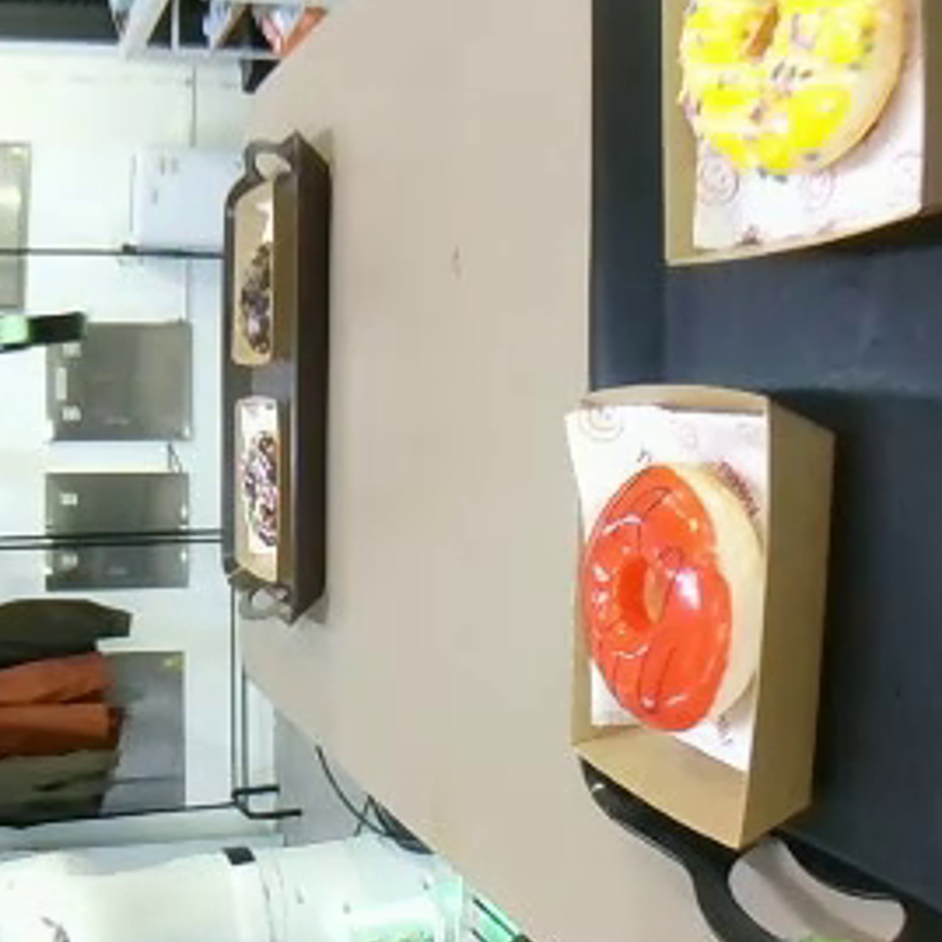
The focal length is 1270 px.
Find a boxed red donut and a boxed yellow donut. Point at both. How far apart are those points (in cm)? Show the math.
Boxed red donut: pixel (702, 488), depth: about 41.6 cm
Boxed yellow donut: pixel (821, 61), depth: about 33.5 cm
Difference in the image plane: about 12.2 cm
Depth difference = 41.6 - 33.5 = 8.1 cm
Distance = sqrt(difference in the image plane^2 + depth difference^2) = sqrt(12.2^2 + 8.1^2) = 14.6 cm
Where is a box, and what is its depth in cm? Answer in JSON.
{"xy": [733, 807], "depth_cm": 41.1}
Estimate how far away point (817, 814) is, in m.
0.407
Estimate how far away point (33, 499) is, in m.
4.228
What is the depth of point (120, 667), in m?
4.366
